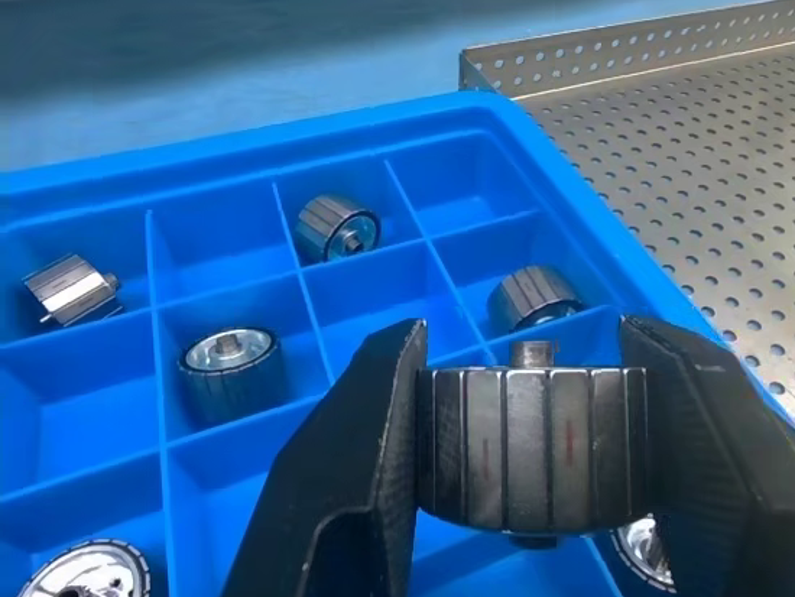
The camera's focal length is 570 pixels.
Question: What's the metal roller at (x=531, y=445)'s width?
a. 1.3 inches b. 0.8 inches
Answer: a.

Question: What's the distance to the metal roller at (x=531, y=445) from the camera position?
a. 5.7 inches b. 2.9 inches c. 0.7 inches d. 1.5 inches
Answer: b.

